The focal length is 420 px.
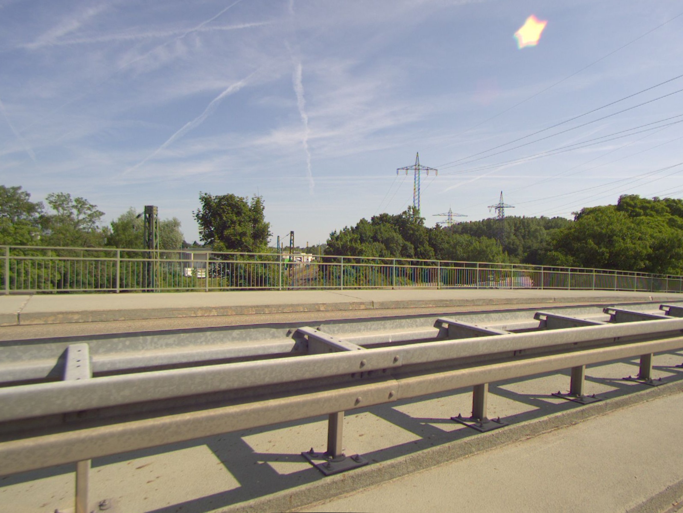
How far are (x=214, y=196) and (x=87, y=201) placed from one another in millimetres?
41274

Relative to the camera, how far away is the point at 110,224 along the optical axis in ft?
176

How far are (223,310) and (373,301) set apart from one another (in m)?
4.61

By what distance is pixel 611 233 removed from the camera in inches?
1191

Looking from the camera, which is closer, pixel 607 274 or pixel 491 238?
pixel 607 274

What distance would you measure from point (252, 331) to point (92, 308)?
12.3ft

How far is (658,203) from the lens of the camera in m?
42.9

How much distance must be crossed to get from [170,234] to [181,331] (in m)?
69.1

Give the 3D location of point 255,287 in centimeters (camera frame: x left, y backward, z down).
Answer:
(288, -1389, 99)

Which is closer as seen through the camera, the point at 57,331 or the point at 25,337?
the point at 25,337

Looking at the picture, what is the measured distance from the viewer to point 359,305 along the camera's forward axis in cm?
1238

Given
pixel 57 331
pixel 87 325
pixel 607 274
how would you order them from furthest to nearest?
1. pixel 607 274
2. pixel 87 325
3. pixel 57 331

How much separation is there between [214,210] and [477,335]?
16906 mm

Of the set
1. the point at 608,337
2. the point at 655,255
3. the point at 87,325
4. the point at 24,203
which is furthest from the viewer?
the point at 24,203

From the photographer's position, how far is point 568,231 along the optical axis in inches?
1343

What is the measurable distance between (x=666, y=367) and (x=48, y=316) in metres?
10.2

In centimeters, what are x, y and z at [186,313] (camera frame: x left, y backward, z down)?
(361, -962, 128)

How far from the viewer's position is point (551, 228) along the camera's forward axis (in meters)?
35.1

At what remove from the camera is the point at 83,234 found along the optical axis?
4807 centimetres

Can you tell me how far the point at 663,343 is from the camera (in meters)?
4.15

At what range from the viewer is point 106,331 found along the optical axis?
289 inches

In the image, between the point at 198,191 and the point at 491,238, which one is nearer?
the point at 198,191

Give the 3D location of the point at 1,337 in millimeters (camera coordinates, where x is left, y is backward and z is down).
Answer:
(5336, -6367, 1222)
